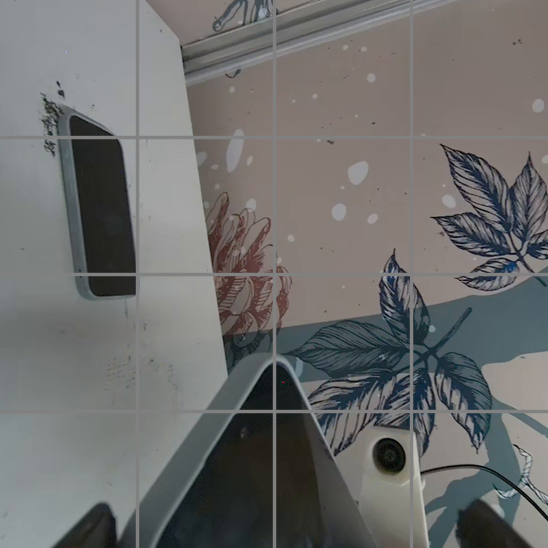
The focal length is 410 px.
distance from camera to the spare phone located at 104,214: 0.370 metres
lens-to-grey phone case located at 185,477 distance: 0.087 metres
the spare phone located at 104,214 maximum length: 0.153 metres
